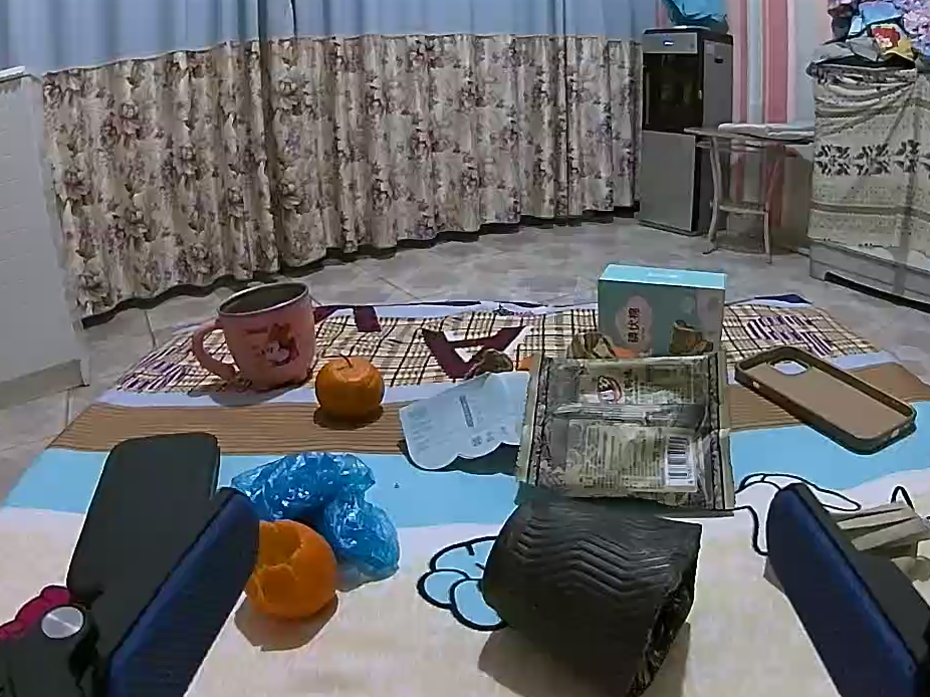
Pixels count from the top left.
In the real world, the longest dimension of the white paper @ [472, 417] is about 8 cm.
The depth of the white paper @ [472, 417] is 39 cm.
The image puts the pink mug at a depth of 45 cm.
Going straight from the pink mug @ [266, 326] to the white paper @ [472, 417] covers 18 cm.
